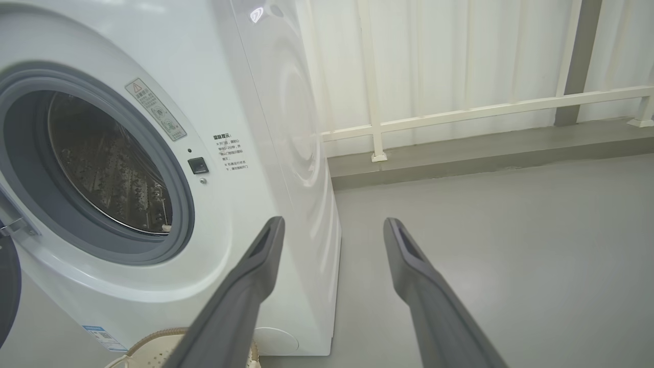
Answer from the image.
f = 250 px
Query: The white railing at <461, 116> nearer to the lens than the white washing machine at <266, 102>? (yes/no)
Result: No.
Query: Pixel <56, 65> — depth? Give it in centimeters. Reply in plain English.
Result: Along the camera's viewing axis, pixel <56, 65> is 29.1 centimeters out.
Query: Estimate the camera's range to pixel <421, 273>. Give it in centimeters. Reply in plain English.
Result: In this image, the depth of pixel <421, 273> is roughly 7.8 centimeters.
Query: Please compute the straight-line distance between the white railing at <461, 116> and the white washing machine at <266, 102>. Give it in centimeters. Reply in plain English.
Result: Taking depth into account, the white railing at <461, 116> and the white washing machine at <266, 102> are 106.9 centimeters apart.
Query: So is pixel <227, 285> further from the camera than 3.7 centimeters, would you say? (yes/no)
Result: Yes.
